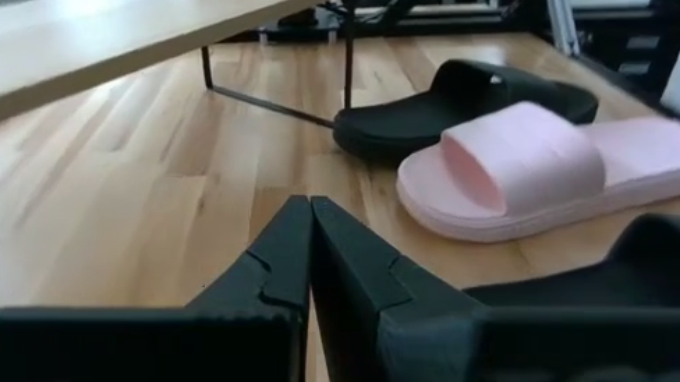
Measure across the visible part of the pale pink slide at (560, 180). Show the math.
Physical size ≈ 8.5 cm
Endpoints: (541, 107), (571, 222)
Size in the image = sqrt((571 - 541)^2 + (222 - 107)^2) = 119 px
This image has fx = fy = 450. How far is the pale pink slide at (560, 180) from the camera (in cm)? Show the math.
Depth = focal length * physical size / size in the image = 450 * 8.5 / 119 = 32.1 cm
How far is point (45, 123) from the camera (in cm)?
50.6
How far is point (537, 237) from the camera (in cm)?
31.2
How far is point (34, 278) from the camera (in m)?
0.30
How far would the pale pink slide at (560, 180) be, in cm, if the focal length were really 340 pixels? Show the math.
Depth = focal length * physical size / size in the image = 340 * 8.5 / 119 = 24.3 cm
